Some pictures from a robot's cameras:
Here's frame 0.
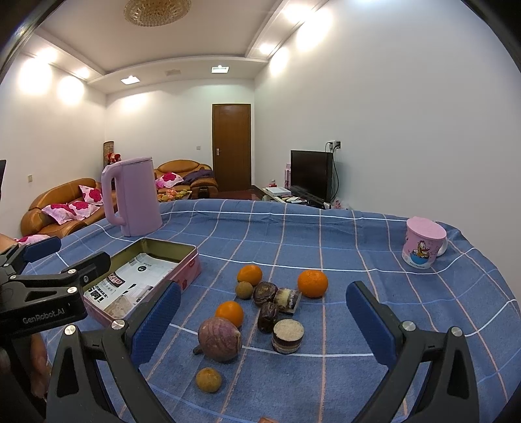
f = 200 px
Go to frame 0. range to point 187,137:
3861 mm
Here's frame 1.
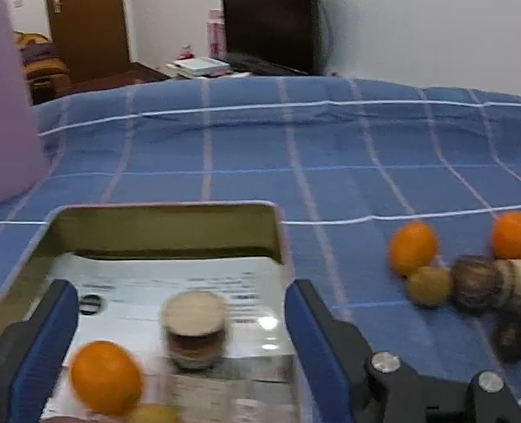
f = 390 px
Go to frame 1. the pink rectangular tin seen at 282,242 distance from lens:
214 mm
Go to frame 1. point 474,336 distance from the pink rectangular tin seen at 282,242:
138 mm
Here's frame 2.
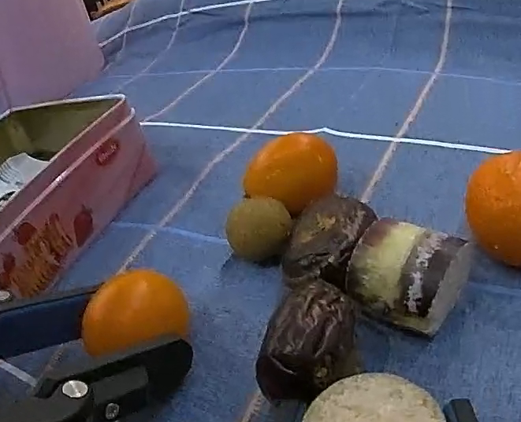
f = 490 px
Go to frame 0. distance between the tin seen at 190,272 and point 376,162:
1400 mm
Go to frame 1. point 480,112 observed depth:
430 mm
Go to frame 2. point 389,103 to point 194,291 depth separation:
88 mm
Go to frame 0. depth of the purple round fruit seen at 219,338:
167 mm
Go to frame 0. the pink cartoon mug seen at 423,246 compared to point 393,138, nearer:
the pink cartoon mug seen at 423,246
